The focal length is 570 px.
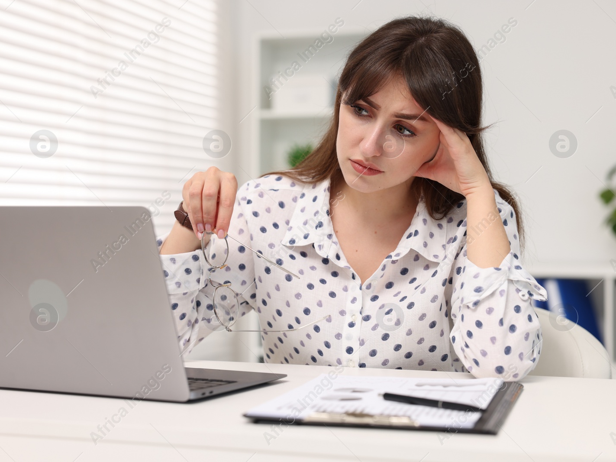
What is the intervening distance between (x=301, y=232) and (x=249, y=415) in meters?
0.67

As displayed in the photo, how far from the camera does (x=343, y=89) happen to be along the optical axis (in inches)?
45.9

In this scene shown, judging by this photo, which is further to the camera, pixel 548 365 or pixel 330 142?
pixel 330 142

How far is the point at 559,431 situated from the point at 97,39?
1.86 m

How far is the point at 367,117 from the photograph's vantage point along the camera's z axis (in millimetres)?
1108

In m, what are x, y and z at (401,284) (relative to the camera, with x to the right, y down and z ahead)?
(0.19, 0.11, 1.19)

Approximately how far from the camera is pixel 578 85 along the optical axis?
2469 mm

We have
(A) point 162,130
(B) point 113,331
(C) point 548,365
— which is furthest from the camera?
(A) point 162,130

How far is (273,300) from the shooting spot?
1236 millimetres

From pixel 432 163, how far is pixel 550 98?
5.16ft

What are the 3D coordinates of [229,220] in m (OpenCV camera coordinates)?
(-0.13, -0.02, 0.92)

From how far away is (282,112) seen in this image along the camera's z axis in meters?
2.69

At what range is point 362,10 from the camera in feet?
8.91

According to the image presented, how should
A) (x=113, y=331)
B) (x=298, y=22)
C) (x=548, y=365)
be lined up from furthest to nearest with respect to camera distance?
(x=298, y=22), (x=548, y=365), (x=113, y=331)

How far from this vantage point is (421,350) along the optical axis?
116 centimetres

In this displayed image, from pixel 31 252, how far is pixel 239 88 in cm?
244

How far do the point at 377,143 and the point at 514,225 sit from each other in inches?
13.1

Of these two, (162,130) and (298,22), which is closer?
(162,130)

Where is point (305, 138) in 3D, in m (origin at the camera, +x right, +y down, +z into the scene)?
(-0.01, -0.46, 2.82)

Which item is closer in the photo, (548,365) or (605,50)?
(548,365)

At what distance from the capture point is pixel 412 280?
3.93ft

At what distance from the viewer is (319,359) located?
1187 millimetres

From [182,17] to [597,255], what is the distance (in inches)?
81.8
